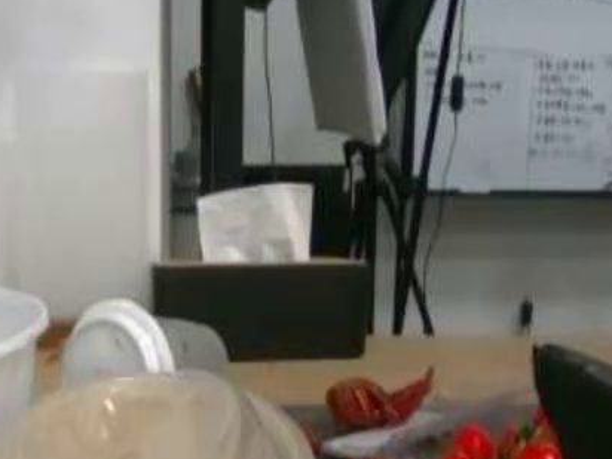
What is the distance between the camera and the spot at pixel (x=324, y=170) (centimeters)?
290.1 centimeters.
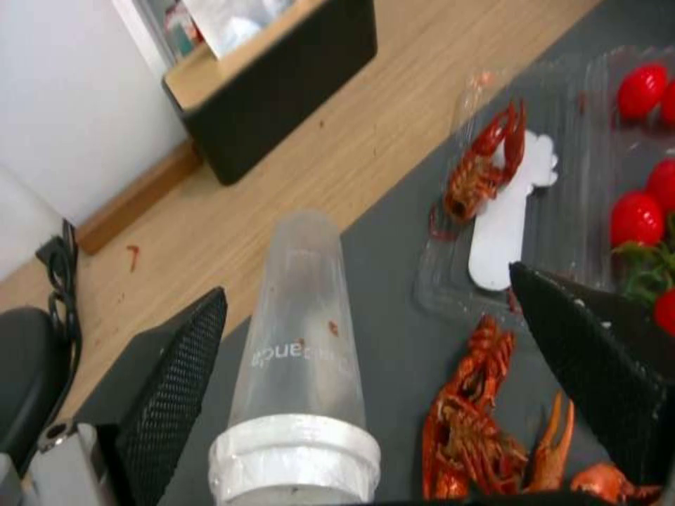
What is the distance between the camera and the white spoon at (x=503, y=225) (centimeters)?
26.2 centimeters.
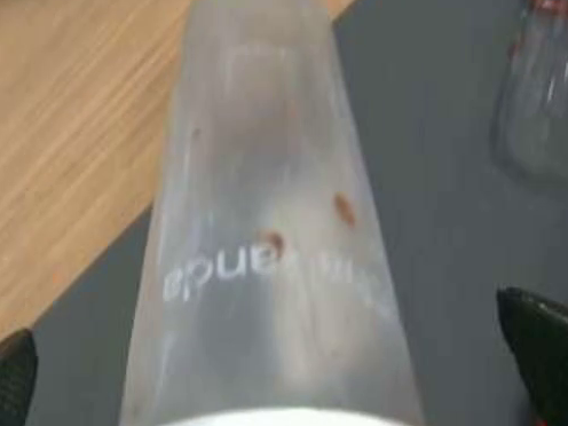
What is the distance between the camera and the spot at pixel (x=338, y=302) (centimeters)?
12.8 centimeters.
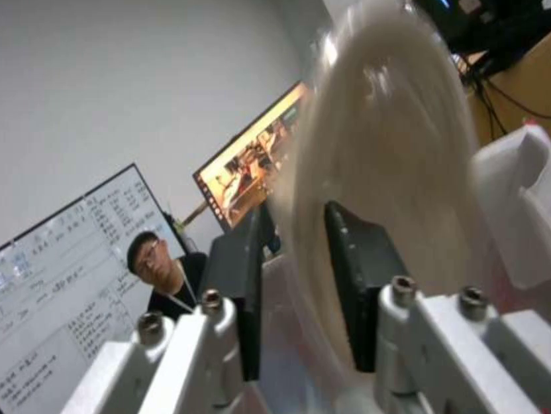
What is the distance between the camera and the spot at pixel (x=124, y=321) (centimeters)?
227.7 centimeters.
